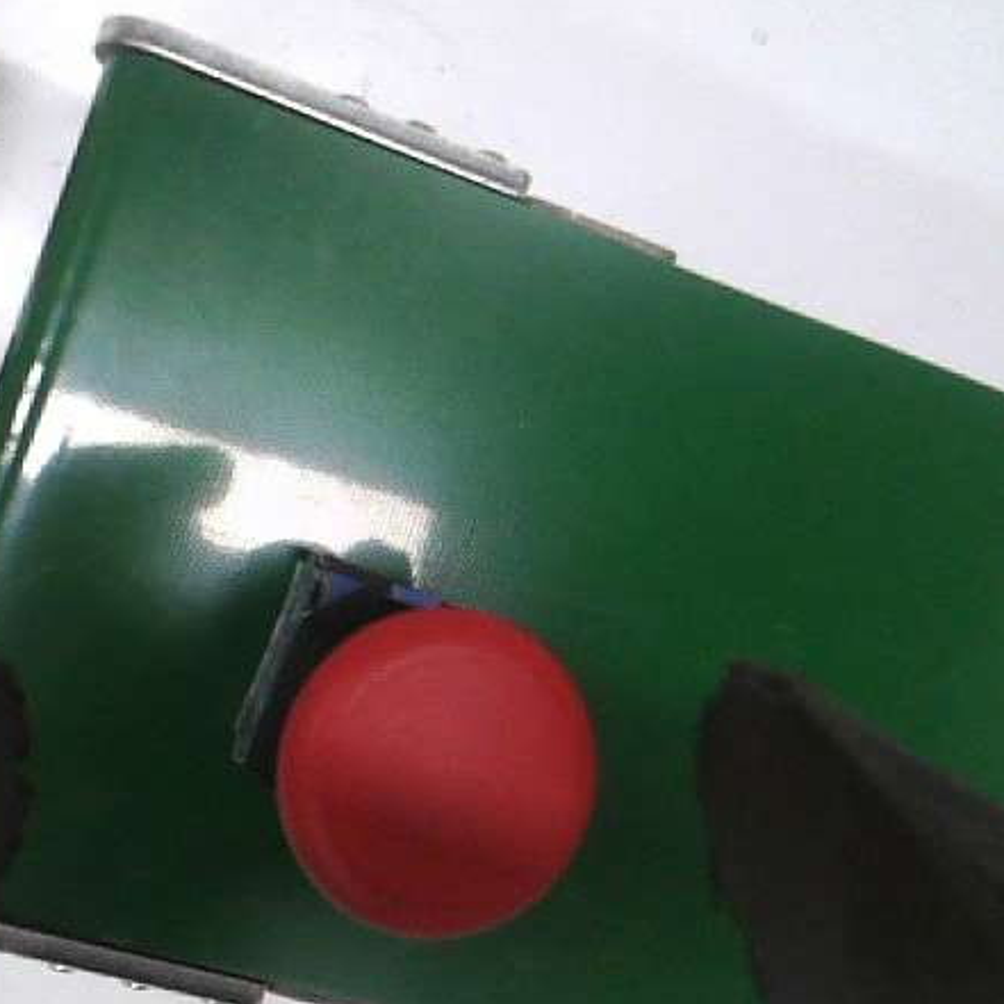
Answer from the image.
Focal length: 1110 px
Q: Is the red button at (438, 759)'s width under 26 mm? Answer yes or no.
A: no
